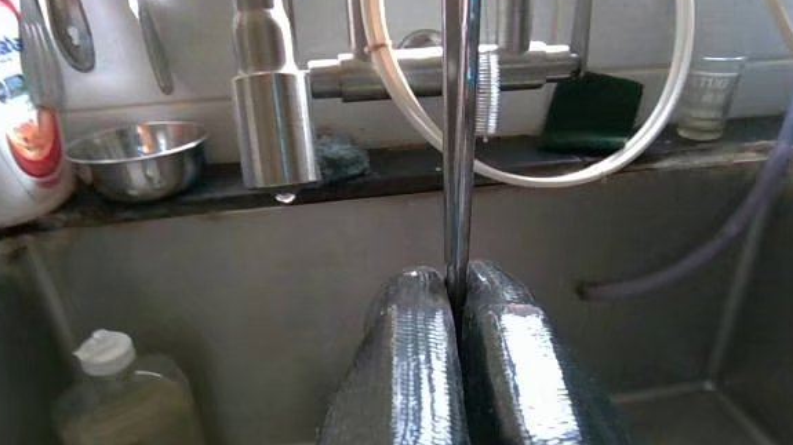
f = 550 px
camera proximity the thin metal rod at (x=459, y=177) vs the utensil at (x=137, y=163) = the thin metal rod
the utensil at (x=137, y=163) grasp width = 6.9 cm
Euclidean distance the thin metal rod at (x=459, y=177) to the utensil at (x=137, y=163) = 30.3 cm
